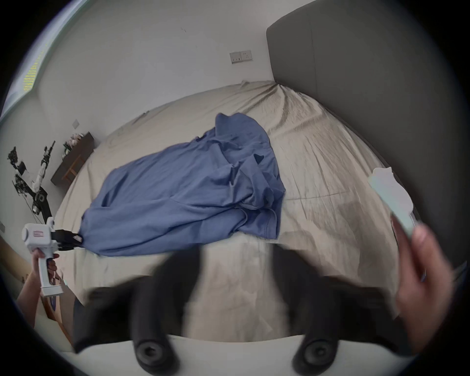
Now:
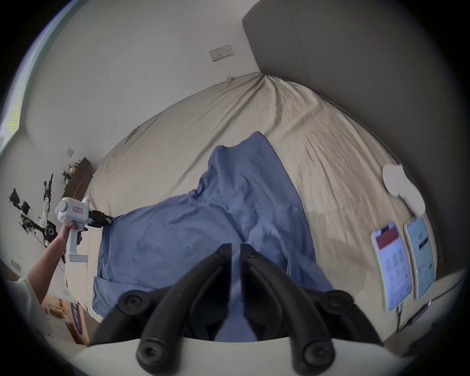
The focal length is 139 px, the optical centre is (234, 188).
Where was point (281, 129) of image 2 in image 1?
[284, 128]
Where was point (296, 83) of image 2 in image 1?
[305, 94]
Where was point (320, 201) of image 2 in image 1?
[312, 185]
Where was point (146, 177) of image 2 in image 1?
[150, 153]
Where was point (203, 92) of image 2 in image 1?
[217, 90]
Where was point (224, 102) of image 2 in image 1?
[236, 101]
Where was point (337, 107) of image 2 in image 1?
[338, 119]
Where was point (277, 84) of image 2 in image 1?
[287, 93]
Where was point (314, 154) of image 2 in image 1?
[311, 150]
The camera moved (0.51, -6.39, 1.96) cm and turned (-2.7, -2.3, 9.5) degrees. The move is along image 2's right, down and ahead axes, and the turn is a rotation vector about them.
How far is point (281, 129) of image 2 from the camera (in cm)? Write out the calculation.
Same point in image 1: (284, 128)
Lens distortion: too large to triangulate
Depth by eye: about 34.6 cm
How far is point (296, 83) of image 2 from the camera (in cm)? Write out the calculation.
Same point in image 1: (305, 94)
Lens distortion: too large to triangulate
Depth by eye: about 50.2 cm
